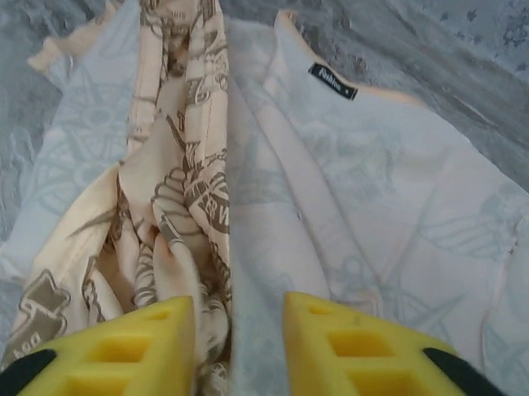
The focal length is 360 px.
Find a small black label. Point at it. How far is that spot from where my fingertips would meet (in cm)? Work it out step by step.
Where the fingertips would meet: pixel (239, 311), depth: about 9.3 cm
Small black label: pixel (317, 70), depth: about 34.7 cm
Ahead = object depth - fingertip depth = 34.7 - 9.3 = 25.4 cm
Right of the fingertips: about 7.8 cm
Down from the fingertips: about -13.8 cm
Distance = sqrt(ahead^2 + right^2 + down^2) = sqrt(25.4^2 + 7.8^2 + (-13.8)^2) = 29.9 cm
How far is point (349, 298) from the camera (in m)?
0.234
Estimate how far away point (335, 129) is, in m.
0.320
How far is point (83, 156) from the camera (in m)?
0.227
